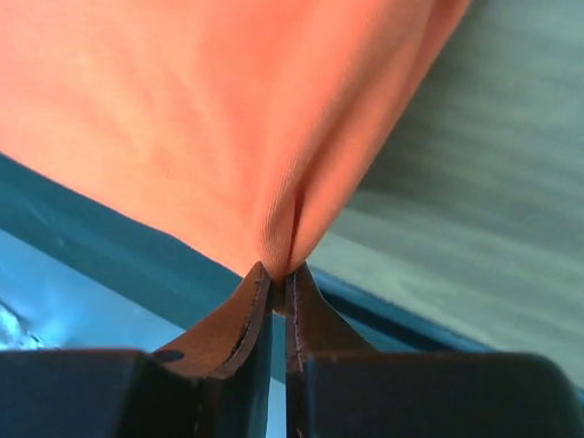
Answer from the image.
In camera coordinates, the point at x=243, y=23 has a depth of 0.12 meters.
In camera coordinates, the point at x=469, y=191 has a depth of 0.14 meters.
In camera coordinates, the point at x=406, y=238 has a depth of 0.17 meters.
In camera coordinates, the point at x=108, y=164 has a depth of 0.19 meters.
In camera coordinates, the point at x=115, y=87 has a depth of 0.16 meters.
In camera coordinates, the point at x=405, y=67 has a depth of 0.10 meters.
